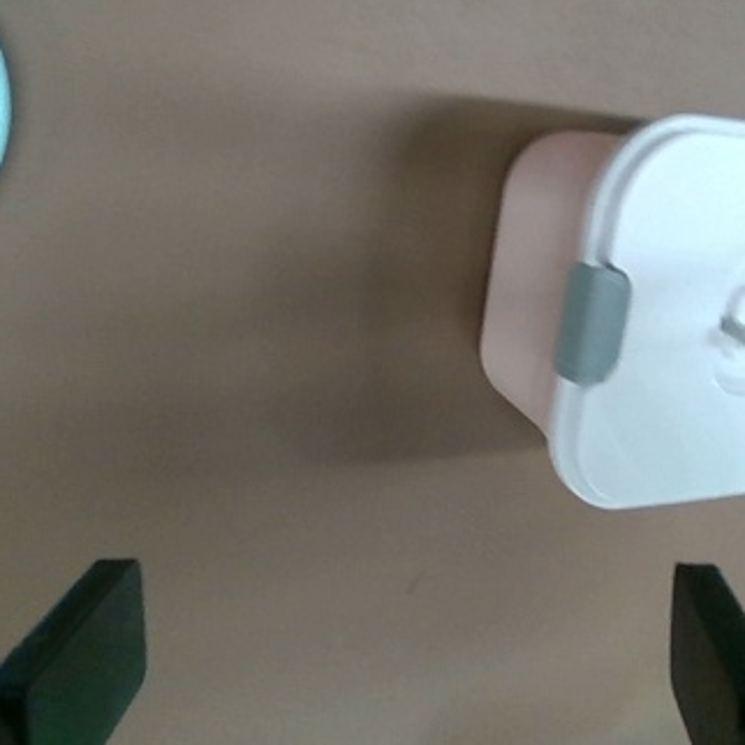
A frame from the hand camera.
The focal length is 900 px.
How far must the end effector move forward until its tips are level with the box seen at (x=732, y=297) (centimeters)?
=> 38.1
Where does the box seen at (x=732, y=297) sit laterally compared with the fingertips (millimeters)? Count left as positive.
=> -172
